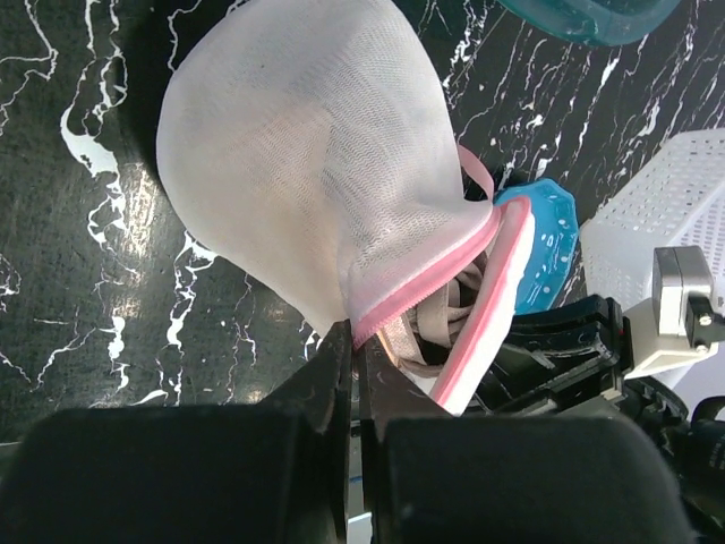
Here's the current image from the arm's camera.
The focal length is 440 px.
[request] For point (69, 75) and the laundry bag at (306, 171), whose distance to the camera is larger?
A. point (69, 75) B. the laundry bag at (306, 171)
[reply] A. point (69, 75)
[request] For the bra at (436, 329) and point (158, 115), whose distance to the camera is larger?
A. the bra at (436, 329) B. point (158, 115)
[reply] B. point (158, 115)
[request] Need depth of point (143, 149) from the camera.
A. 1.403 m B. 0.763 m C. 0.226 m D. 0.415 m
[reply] C. 0.226 m
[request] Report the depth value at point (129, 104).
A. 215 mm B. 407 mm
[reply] A. 215 mm
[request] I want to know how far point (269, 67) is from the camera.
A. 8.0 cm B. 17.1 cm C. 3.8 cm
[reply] B. 17.1 cm
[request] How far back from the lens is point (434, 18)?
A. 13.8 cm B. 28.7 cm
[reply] B. 28.7 cm
